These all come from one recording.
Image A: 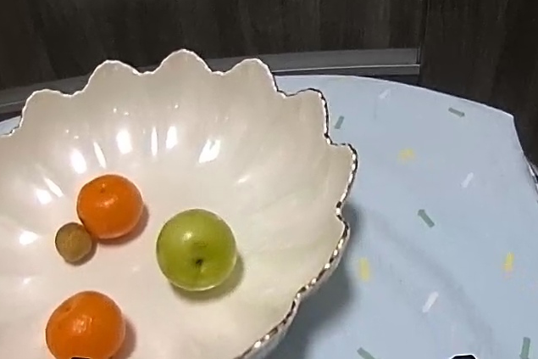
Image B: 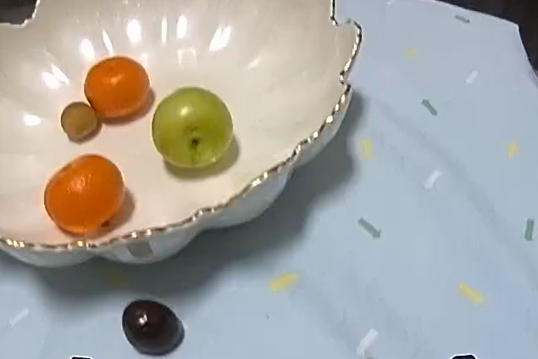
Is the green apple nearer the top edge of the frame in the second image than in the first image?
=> yes
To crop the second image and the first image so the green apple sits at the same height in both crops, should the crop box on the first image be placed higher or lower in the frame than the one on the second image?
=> lower
